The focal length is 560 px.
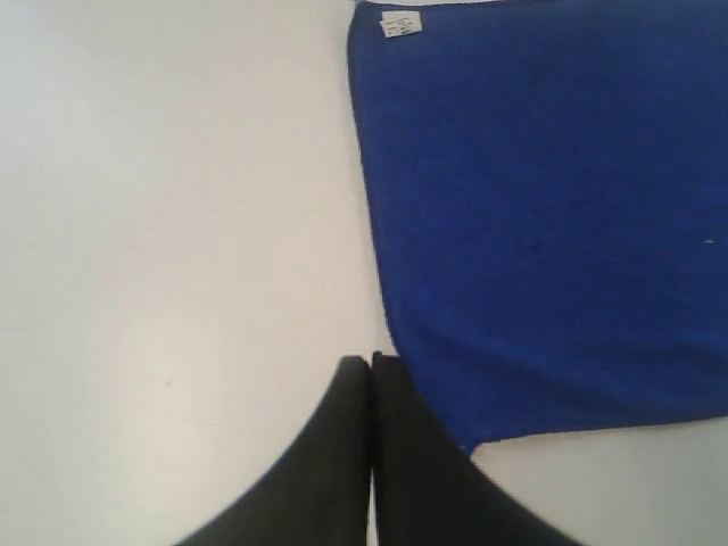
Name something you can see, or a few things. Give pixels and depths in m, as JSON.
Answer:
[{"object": "tag", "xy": [398, 23], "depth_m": 0.390}, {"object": "towel", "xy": [546, 217], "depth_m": 0.343}]

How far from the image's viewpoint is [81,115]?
0.384 meters

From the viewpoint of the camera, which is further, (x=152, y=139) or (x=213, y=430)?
(x=152, y=139)

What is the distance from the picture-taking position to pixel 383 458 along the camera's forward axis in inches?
3.28

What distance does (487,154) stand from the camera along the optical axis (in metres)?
0.356

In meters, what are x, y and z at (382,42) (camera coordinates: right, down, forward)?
(0.014, -0.142, 0.390)

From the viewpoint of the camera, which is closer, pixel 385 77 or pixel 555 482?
pixel 555 482

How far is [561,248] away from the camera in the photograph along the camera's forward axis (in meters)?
0.337

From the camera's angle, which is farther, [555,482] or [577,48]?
[577,48]

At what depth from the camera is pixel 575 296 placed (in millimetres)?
327

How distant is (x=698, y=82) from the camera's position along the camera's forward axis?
0.362 meters

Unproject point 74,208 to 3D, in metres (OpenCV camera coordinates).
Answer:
(-0.184, -0.025, 0.360)

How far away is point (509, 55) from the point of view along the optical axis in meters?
0.374

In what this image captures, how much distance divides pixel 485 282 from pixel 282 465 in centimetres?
26.6

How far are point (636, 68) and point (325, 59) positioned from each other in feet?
0.678

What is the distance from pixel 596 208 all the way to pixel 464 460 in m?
0.300

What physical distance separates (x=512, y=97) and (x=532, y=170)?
5.2cm

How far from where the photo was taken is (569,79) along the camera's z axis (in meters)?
0.368
